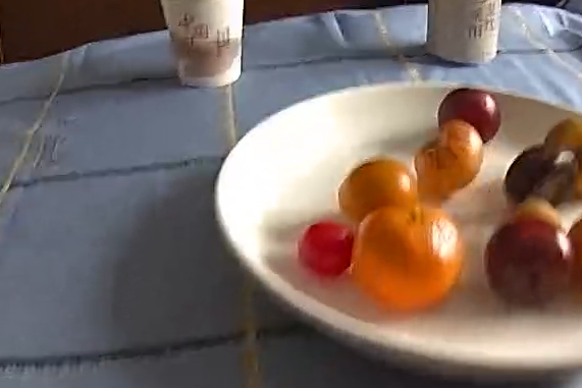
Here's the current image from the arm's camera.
Looking at this photo, what's the depth of the blue checked cloth? In cm, please. 31.0 cm
is the small orange at x=408, y=252 over 8.5 cm wide
Write 1 for yes and 0 for no. 0
Which of these two is further from the camera: the paper cup, the small orange at x=408, y=252? The paper cup
